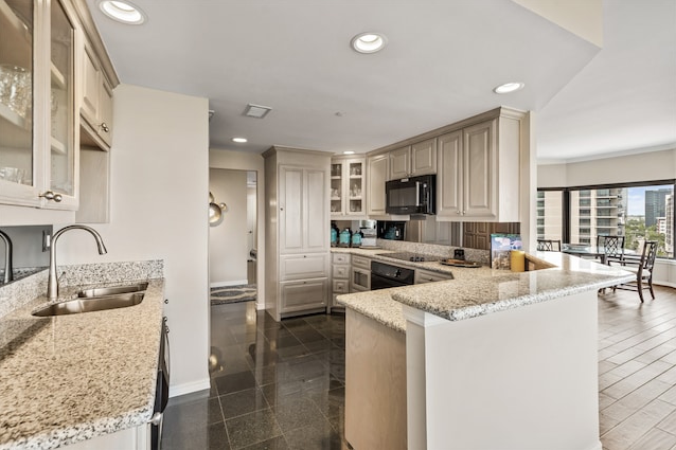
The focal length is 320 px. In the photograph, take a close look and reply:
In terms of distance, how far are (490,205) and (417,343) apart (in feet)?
6.85

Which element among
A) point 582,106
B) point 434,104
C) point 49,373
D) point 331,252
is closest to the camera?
point 49,373

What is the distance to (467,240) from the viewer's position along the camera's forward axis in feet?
11.9

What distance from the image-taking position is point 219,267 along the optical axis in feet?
20.3

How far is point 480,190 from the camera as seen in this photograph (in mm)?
2949

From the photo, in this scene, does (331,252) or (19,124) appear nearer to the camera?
(19,124)

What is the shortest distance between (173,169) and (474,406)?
2380mm

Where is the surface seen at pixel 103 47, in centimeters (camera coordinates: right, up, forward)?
(-126, 96, 172)

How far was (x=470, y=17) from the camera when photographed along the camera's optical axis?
1.46 meters

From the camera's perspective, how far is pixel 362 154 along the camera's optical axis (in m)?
4.74

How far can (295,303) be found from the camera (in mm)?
4371

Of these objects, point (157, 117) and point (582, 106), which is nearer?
point (157, 117)

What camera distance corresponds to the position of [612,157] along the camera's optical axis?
623 cm

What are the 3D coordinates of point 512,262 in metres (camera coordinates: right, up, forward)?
(1.53, -0.32, 2.81)

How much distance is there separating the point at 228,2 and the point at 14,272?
174 cm

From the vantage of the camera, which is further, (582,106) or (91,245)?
(582,106)

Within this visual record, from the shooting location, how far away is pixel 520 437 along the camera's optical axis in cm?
140

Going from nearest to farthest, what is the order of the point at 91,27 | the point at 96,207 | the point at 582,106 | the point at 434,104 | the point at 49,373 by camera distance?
1. the point at 49,373
2. the point at 91,27
3. the point at 96,207
4. the point at 434,104
5. the point at 582,106

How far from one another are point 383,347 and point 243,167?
3.76 m

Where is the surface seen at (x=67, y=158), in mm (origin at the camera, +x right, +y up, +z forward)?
(-1115, 275, 1319)

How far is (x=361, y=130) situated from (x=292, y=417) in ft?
8.95

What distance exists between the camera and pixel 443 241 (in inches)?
156

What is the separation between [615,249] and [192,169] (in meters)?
7.32
